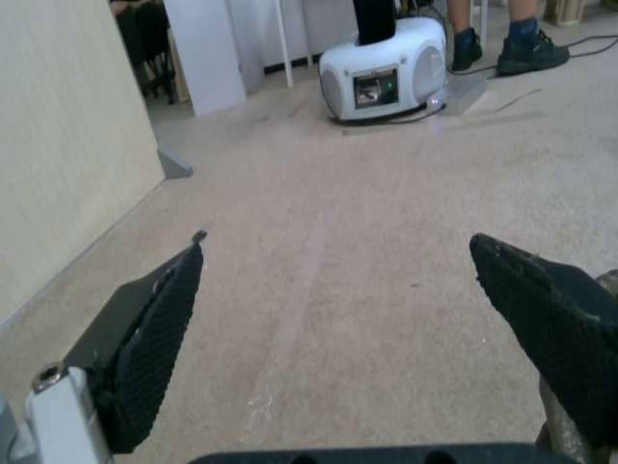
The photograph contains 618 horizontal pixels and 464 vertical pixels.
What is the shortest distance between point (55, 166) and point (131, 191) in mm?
196

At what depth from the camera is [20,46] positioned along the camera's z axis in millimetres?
653

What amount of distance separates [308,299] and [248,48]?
1367 millimetres

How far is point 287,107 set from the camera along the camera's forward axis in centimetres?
127.8

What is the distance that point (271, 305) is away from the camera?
51.2 centimetres

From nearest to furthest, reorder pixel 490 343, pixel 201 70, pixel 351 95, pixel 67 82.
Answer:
pixel 490 343, pixel 67 82, pixel 351 95, pixel 201 70

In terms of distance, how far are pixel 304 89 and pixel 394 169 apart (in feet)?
2.56

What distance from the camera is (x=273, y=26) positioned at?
1.68 meters

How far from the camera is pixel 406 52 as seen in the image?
0.93 metres

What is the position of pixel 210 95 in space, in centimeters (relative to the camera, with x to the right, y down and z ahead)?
(-46.4, -50.2, 150.3)

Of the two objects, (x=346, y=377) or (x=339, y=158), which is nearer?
(x=346, y=377)

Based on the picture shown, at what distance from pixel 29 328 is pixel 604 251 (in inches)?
39.48

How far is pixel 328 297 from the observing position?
1.645ft

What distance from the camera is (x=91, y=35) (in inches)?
31.16

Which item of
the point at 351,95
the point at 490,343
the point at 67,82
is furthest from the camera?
the point at 351,95

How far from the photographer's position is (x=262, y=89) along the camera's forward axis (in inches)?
61.94

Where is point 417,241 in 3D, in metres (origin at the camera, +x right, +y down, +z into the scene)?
(0.195, 0.009, 0.554)

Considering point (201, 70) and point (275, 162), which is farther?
point (201, 70)

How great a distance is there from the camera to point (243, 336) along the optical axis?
1.565ft

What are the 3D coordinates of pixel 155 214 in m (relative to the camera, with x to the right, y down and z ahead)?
(-0.413, -0.042, 0.849)

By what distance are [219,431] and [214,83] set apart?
4.447 feet

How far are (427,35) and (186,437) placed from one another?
38.27 inches

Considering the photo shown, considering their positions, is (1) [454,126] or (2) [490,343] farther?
(1) [454,126]
